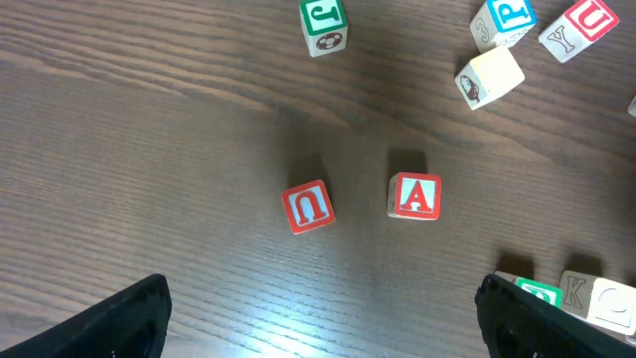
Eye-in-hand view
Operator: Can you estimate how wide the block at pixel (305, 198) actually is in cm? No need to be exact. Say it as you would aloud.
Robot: Three centimetres.
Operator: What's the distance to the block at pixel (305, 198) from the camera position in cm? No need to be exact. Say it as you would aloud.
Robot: Twenty-two centimetres.
